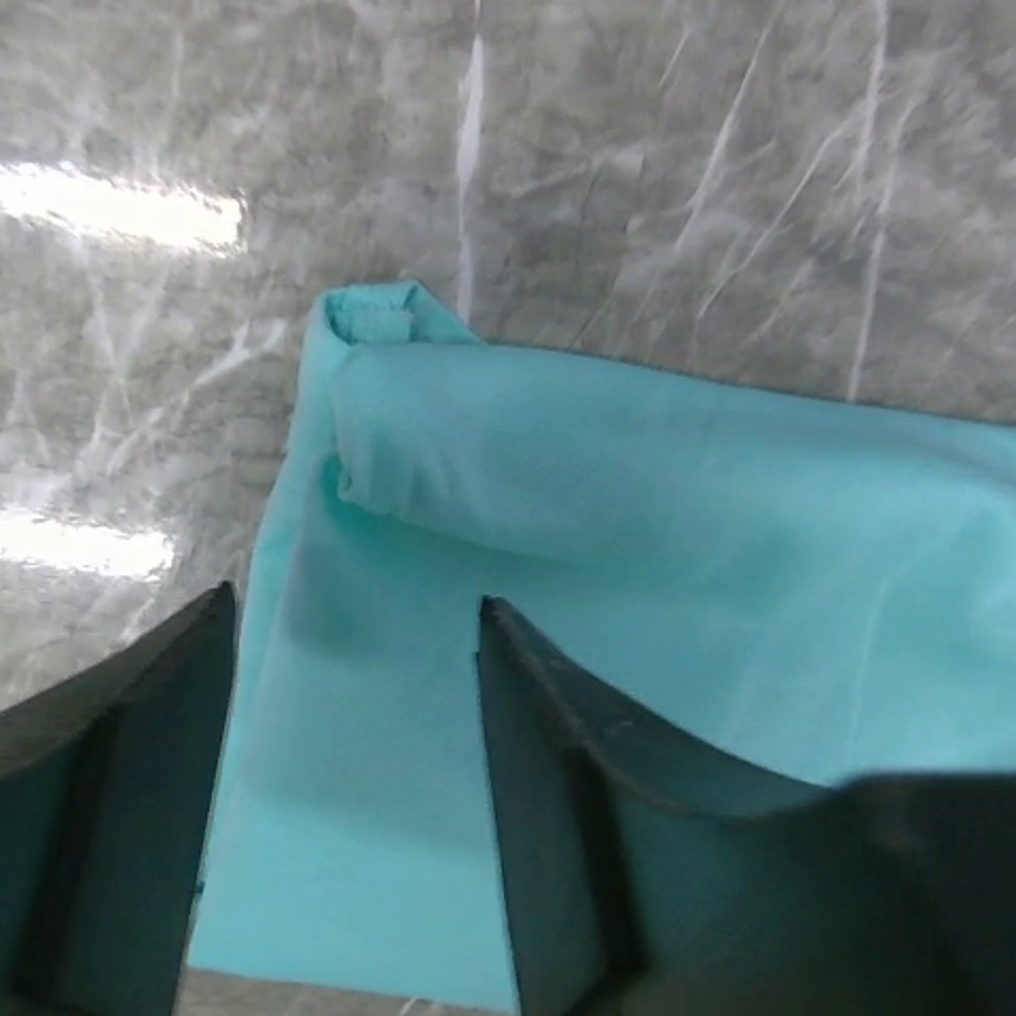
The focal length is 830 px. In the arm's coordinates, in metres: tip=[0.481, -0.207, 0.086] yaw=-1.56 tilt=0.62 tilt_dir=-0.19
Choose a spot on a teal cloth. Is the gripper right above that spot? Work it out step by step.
Teal cloth: at (826, 583)
Going straight down, the gripper lands at: (342, 558)
Gap right in the picture ≈ 0.115 m
Gap up in the picture ≈ -0.010 m
Picture right, in the arm's axes = (cos(yaw), sin(yaw)) = (cos(-1.56), sin(-1.56)) = (0.011, -1.000)
Picture up, in the arm's axes = (-sin(yaw), cos(yaw)) = (1.000, 0.011)
Move = gap right * picture right + gap up * picture up = 0.115 * (0.011, -1.000) + (-0.010) * (1.000, 0.011) = (-0.009, -0.115) m
Goal = tip + move = (0.481, -0.207) + (-0.009, -0.115) = (0.472, -0.322) m
Length of the move = sqrt((-0.009)^2 + (-0.115)^2) = 0.115 m
Lined up (within 0.02 m)? 0.115 >= 0.02, so no
